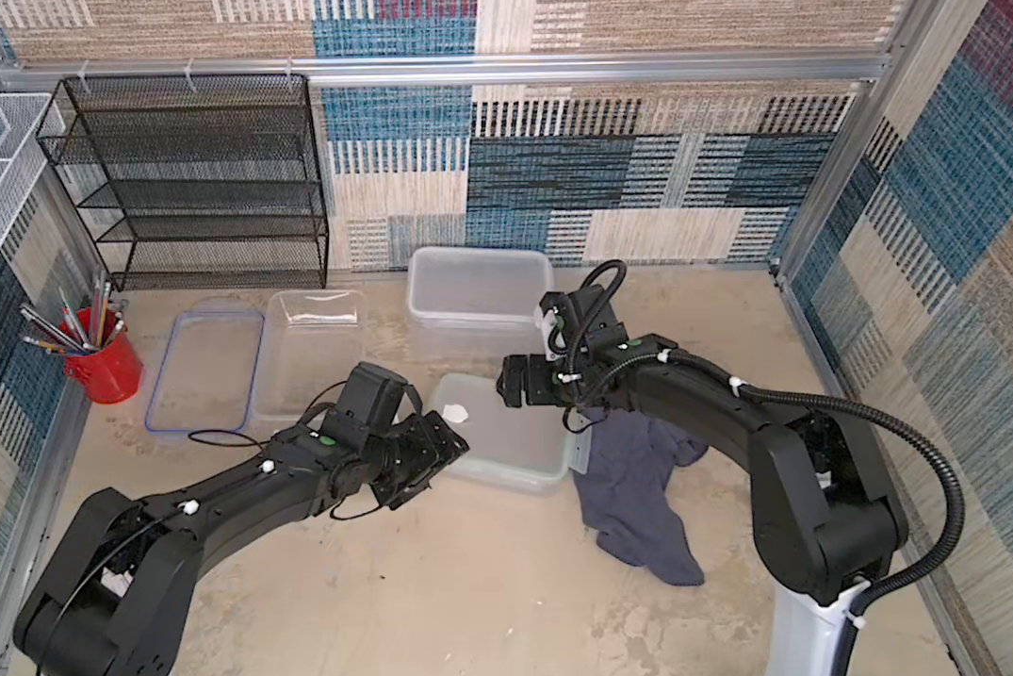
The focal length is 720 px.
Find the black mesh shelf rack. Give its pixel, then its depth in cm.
(179, 180), 111.1 cm
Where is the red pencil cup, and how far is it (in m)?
(108, 364), 1.021 m
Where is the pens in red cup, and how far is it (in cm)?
(71, 336), 102.2 cm
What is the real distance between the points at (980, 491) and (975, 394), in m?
0.115
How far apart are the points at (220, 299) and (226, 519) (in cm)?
72.8
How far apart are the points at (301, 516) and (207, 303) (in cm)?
65.6
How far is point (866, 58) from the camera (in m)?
0.957
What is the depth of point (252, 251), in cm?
121.8
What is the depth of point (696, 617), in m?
0.866
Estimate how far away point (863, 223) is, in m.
1.052
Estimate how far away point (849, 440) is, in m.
0.538
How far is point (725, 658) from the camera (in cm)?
83.5
